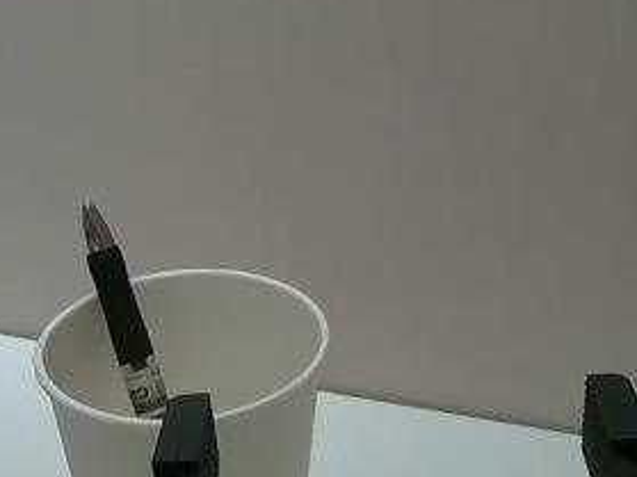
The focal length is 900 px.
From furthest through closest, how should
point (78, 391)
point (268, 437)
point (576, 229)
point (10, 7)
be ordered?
point (10, 7) > point (576, 229) > point (78, 391) > point (268, 437)

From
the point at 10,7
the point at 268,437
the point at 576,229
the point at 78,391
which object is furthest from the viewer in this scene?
the point at 10,7

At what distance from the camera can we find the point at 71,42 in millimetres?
422

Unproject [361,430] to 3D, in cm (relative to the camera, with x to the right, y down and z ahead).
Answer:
(2.1, 8.8, 42.8)

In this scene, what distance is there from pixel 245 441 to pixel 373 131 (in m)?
0.175

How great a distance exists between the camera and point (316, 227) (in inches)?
16.69

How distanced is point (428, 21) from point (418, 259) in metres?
0.111

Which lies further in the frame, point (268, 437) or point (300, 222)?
point (300, 222)

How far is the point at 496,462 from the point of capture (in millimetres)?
407

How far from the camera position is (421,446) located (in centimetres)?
41.7

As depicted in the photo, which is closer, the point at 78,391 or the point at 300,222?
the point at 78,391

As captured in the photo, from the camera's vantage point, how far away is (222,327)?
0.336 m

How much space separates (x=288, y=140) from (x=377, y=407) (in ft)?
0.453

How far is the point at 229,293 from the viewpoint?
13.13 inches

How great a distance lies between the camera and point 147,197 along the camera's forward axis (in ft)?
1.467

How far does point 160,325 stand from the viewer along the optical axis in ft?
1.085

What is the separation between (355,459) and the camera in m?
0.410

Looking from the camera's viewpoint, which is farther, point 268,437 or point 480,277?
point 480,277

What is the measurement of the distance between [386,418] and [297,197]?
0.373 ft

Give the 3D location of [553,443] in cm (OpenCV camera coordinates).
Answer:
(10.9, 9.4, 41.7)

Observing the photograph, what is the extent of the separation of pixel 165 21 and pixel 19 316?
0.196m

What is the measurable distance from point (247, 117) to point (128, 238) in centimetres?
9.8

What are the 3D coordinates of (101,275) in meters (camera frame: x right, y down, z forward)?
(-0.073, 0.012, 0.315)
